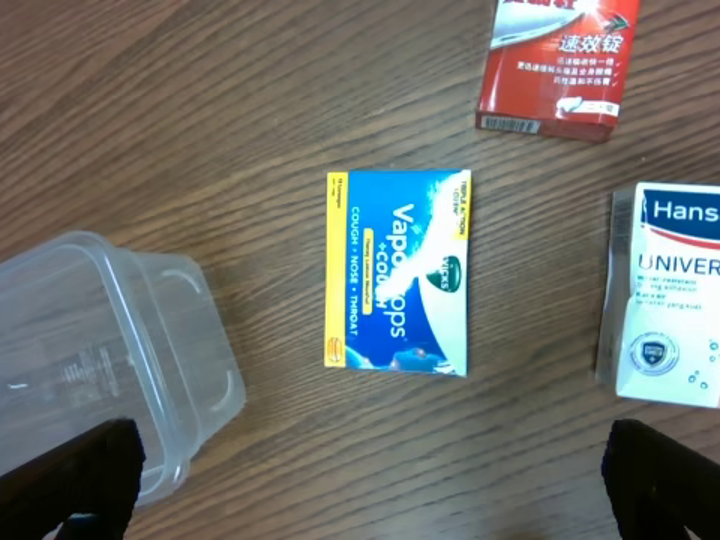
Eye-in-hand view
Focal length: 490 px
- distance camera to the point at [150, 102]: 33.0 centimetres.
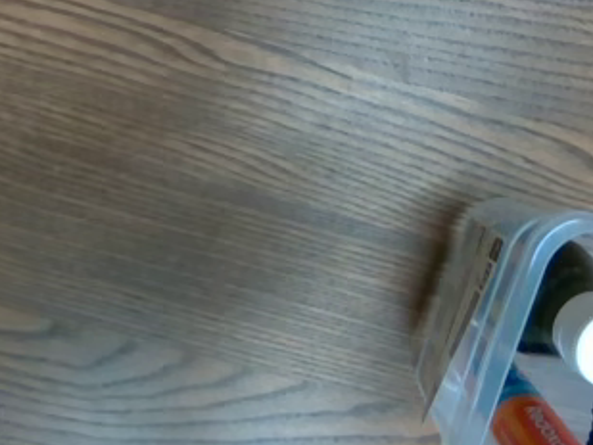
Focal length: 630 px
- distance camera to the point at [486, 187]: 31.9 centimetres.
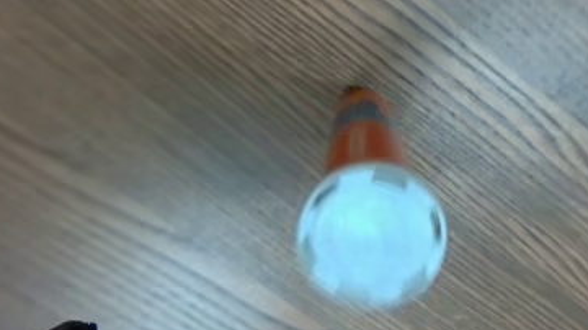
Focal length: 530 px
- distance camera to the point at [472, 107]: 23.9 centimetres.
